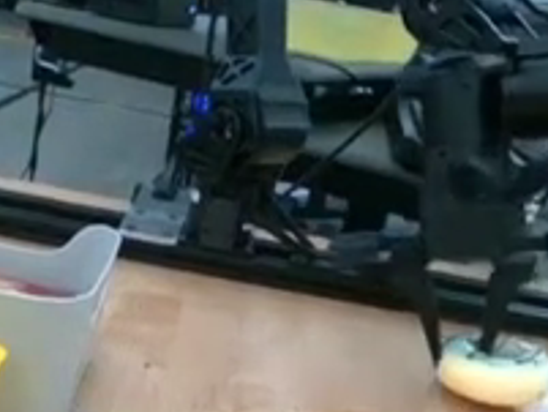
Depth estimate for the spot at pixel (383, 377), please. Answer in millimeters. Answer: 612
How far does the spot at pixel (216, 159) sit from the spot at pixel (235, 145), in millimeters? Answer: 24
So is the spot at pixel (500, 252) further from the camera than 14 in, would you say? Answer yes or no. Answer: yes
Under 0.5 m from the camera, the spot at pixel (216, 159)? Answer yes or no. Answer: no
